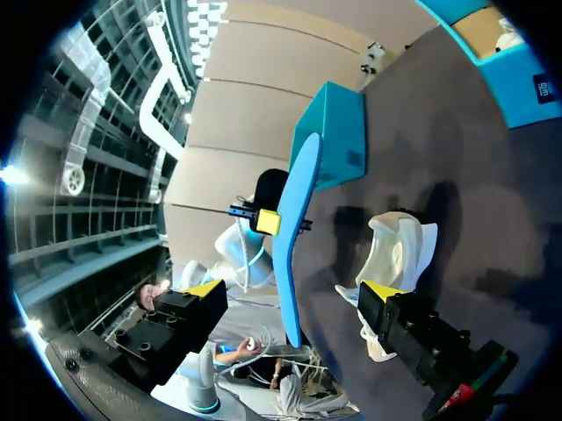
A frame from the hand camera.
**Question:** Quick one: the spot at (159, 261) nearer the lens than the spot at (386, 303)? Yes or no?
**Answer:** no

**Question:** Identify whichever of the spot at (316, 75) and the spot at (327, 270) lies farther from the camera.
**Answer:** the spot at (316, 75)

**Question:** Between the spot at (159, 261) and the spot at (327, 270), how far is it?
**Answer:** 25.4 feet

